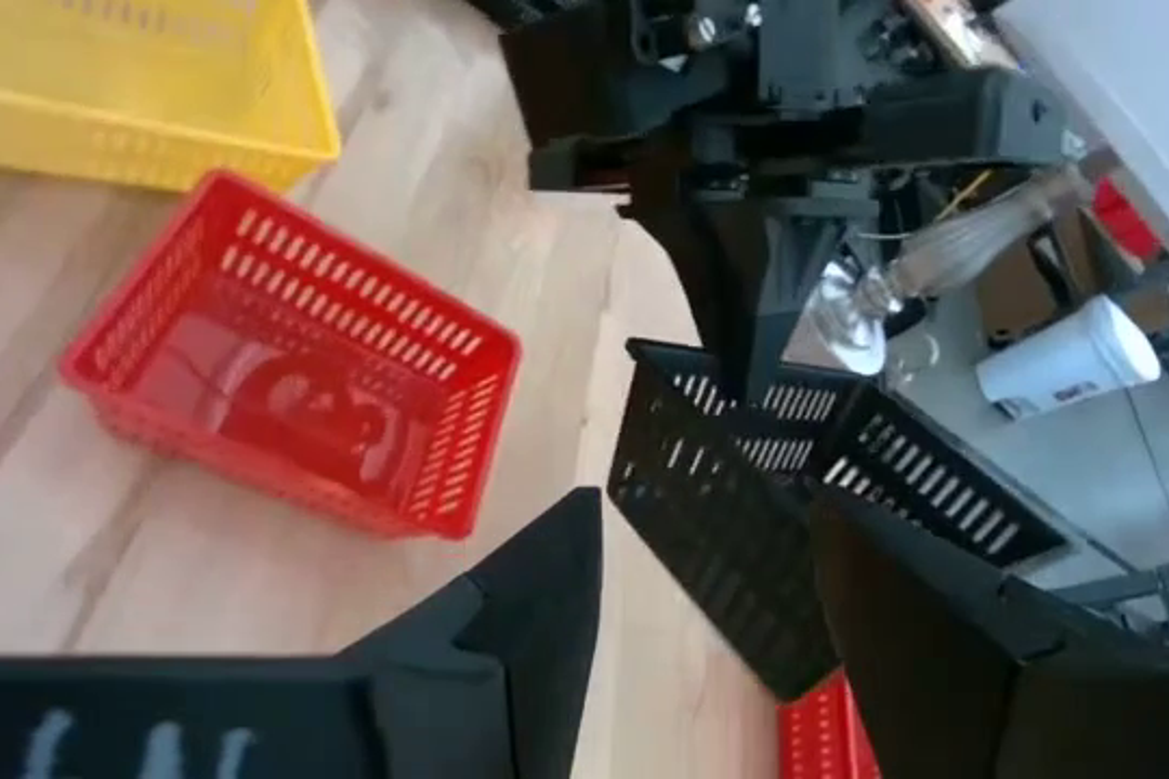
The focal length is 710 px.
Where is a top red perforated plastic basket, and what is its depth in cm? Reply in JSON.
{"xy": [273, 355], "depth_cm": 32.6}
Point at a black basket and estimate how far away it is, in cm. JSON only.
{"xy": [715, 457], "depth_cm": 18.1}
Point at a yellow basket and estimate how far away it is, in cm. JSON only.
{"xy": [143, 94], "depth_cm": 33.8}
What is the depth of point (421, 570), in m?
0.331
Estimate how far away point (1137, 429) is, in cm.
420.3
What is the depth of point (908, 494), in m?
0.288
